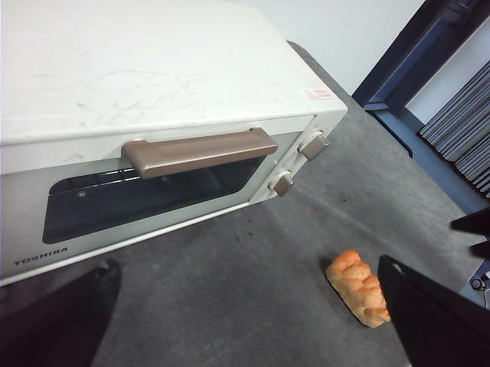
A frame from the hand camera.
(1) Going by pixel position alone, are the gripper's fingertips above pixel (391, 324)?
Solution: Yes.
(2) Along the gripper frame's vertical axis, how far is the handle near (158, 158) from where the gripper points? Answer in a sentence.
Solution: Aligning the fingers with the handle near (158, 158), as seen in the wrist camera, takes a vertical move of 6 millimeters up.
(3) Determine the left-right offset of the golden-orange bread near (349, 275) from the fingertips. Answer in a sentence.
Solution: The left/right displacement of the golden-orange bread near (349, 275) relative to the tool tip is 132 millimeters right.
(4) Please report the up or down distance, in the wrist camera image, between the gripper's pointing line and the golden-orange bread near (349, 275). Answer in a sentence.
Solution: To bring the jaws onto the golden-orange bread near (349, 275) vertically in the wrist view, the gripper should travel 211 millimeters down.
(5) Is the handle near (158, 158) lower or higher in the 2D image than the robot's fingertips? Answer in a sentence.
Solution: In the 2D image, the handle near (158, 158) appears higher than the robot's fingertips.
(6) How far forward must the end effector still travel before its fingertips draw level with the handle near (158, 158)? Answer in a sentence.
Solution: The approach-axis offset between the TCP and the handle near (158, 158) is 118 millimeters.
